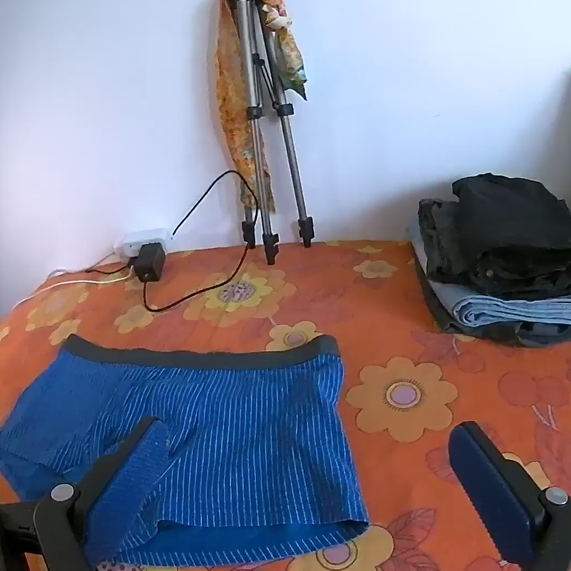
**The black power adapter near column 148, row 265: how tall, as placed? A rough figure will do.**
approx. 0.05 meters

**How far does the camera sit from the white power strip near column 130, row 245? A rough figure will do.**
approx. 0.55 meters

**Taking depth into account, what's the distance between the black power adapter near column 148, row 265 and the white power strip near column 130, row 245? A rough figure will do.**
approx. 0.08 meters

